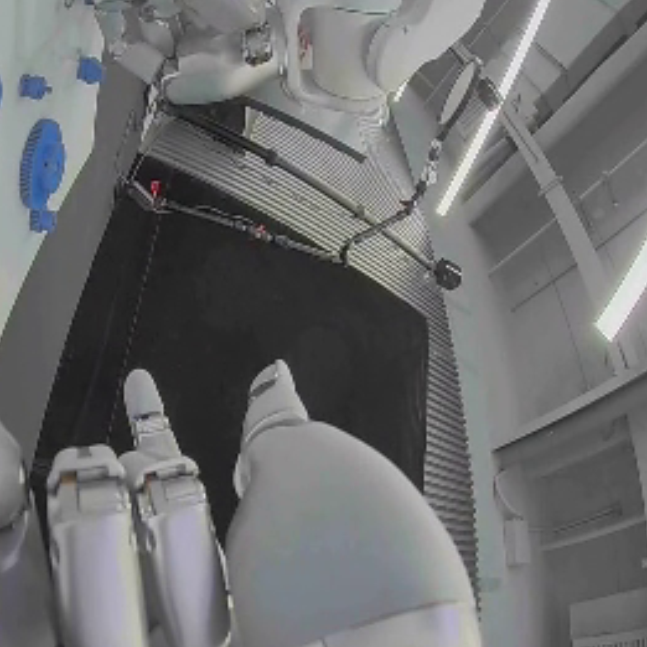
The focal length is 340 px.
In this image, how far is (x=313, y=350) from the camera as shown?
43.94 inches

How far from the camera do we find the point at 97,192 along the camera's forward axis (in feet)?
1.452

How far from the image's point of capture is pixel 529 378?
2.477 meters

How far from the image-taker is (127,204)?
2.862 ft

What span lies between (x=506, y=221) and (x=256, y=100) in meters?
3.114

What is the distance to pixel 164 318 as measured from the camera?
2.807 ft

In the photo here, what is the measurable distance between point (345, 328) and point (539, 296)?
242.9cm

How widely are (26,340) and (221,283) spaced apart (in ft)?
2.411

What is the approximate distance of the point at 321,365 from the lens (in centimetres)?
111.6

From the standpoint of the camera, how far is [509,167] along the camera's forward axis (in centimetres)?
309.1

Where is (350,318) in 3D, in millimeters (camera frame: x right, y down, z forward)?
(101, -15, 1260)

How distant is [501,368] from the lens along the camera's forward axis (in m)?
2.426

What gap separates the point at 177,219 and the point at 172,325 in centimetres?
28.7

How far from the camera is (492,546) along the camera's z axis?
161.7 cm

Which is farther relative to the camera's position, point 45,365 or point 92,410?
point 92,410

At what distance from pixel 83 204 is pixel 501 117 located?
314.6 cm

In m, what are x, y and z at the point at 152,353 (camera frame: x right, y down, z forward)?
(-0.453, 0.052, 0.810)

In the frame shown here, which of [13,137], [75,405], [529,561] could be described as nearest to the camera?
[13,137]

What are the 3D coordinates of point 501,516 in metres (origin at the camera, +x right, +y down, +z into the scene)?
(1.129, 0.865, 1.770)

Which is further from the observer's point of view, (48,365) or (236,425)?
(236,425)

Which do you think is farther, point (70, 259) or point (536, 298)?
point (536, 298)

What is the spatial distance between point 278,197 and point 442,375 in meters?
1.096

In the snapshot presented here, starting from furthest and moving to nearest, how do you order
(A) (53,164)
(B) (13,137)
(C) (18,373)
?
(C) (18,373) → (A) (53,164) → (B) (13,137)
